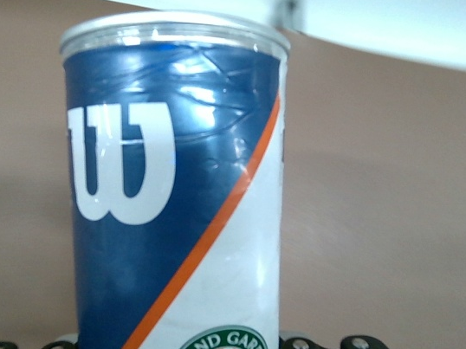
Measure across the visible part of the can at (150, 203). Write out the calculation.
Physical size ≈ 6.1 cm
Edges: (73, 203), (281, 203)
Apparent size = 281 - 73 = 208 px
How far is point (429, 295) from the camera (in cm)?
28.2
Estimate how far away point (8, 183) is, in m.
0.273
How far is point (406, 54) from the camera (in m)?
0.295
